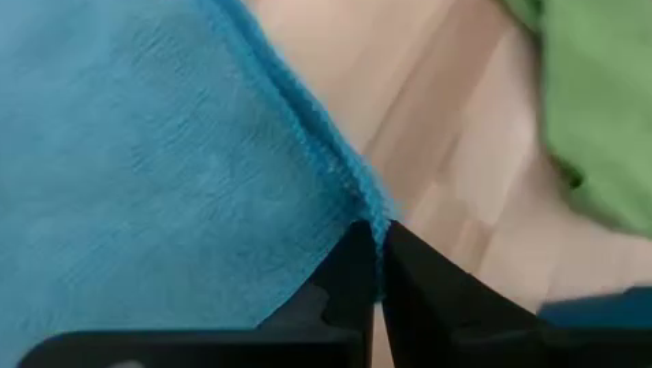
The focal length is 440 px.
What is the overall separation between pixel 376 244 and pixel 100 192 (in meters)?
0.099

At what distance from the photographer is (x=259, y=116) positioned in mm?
170

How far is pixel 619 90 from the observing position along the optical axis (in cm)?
27.7

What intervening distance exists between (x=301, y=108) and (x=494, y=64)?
0.128m

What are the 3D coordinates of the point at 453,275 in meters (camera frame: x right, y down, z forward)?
(0.021, 0.015, 0.075)

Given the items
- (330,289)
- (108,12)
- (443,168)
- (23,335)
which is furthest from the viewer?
(443,168)

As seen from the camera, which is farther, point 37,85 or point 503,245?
point 503,245

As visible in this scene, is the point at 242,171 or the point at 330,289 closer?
the point at 330,289

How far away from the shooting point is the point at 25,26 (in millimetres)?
143

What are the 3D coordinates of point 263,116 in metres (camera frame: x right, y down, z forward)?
(-0.024, -0.026, 0.170)

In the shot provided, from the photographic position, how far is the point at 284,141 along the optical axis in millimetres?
172

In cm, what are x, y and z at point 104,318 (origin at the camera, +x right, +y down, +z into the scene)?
(-6.8, 4.1, 13.8)

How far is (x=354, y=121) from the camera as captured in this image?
197 millimetres

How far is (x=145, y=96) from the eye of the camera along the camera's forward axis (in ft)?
0.509

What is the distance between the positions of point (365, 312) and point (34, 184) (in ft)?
0.400

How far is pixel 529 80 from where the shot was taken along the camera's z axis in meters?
0.253

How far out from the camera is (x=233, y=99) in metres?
0.167

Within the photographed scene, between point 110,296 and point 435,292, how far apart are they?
4.41 inches

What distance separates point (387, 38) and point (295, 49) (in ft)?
0.167

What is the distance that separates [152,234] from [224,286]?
0.030 metres

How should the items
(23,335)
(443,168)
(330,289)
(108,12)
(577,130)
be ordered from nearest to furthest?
1. (330,289)
2. (23,335)
3. (108,12)
4. (443,168)
5. (577,130)

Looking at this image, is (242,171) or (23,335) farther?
(242,171)

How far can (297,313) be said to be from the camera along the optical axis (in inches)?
2.47
